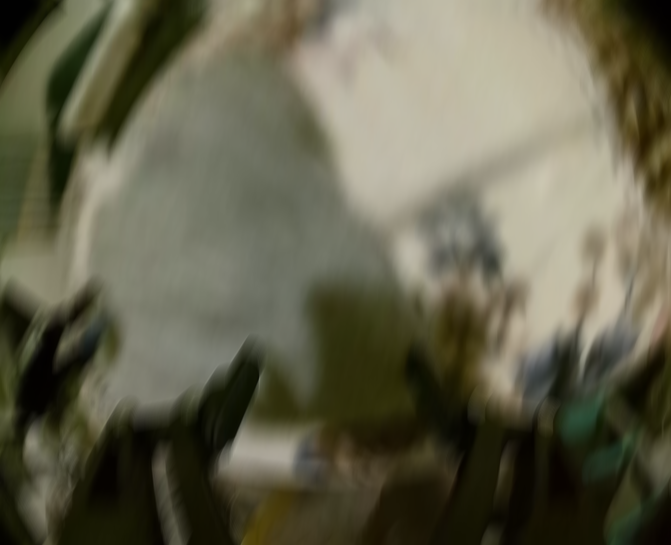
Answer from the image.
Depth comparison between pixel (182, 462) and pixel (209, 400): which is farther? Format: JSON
{"answer": "pixel (209, 400)"}
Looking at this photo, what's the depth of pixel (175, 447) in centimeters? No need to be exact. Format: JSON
{"answer_cm": 5}
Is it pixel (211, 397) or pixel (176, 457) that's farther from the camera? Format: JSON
{"answer": "pixel (211, 397)"}
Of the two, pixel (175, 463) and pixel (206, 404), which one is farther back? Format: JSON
{"answer": "pixel (206, 404)"}
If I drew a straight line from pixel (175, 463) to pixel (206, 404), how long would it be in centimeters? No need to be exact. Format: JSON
{"answer_cm": 3}
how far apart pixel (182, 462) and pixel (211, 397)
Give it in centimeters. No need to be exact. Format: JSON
{"answer_cm": 3}
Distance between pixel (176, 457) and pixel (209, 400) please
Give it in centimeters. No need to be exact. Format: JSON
{"answer_cm": 3}
